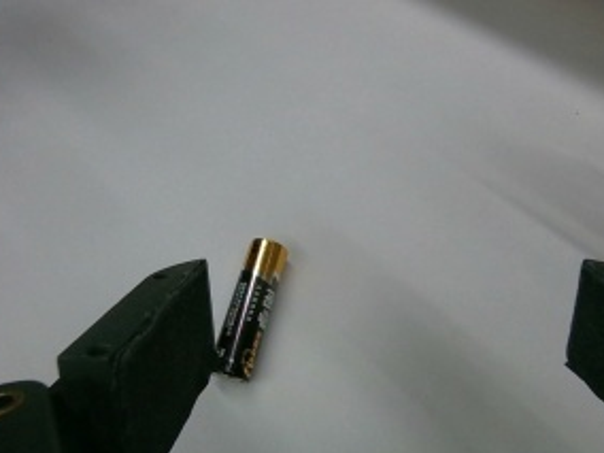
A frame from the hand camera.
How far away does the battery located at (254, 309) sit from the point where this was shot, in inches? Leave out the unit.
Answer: 6
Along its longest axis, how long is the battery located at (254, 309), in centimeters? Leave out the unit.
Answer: 5
